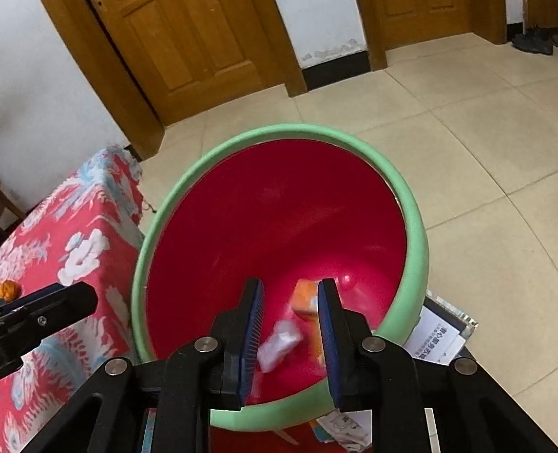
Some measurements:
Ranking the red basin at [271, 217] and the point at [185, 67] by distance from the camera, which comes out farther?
the point at [185, 67]
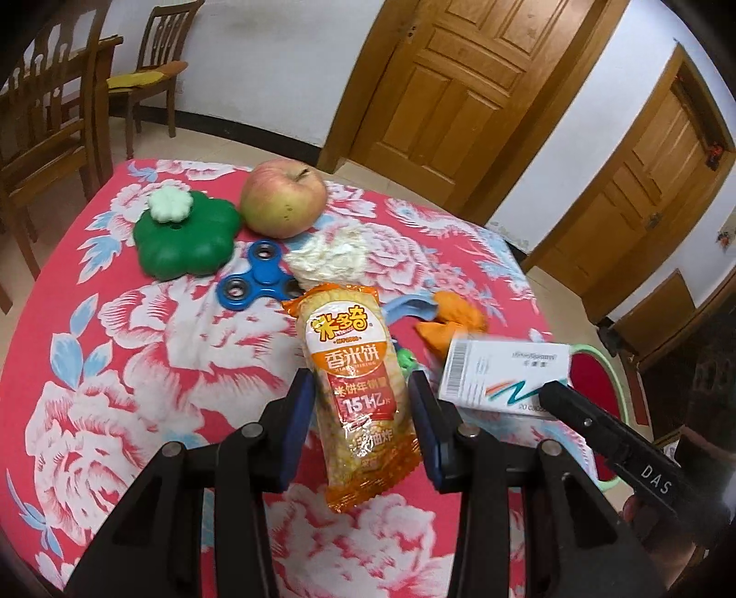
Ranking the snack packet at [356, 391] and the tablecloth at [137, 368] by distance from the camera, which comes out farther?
the tablecloth
